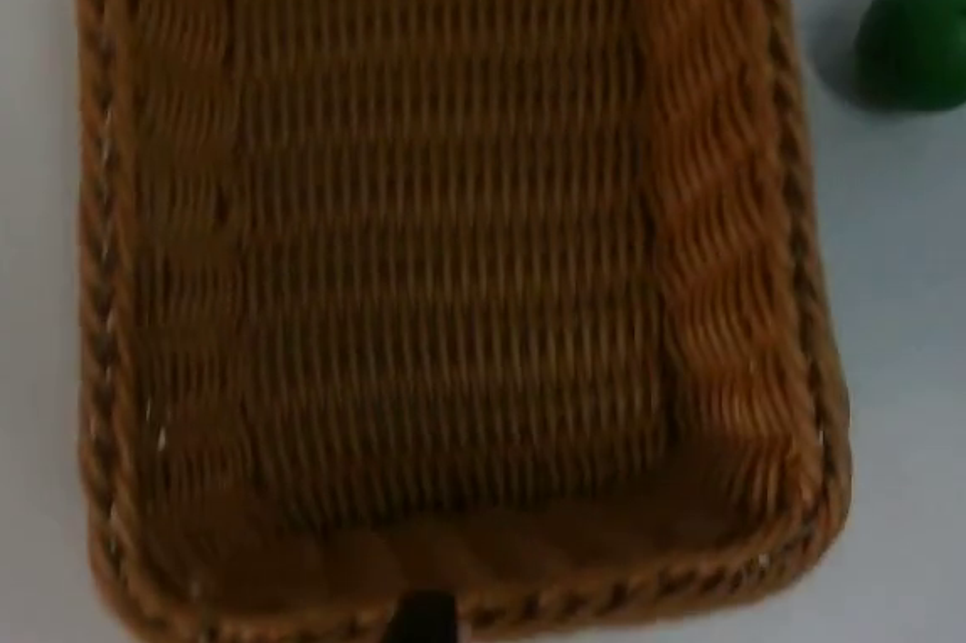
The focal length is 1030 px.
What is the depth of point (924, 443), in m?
0.323
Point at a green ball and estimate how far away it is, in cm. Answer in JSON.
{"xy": [918, 42], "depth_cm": 30.6}
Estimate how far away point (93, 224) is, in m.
0.272
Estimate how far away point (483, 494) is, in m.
0.314
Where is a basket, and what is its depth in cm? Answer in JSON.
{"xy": [453, 303], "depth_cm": 32.0}
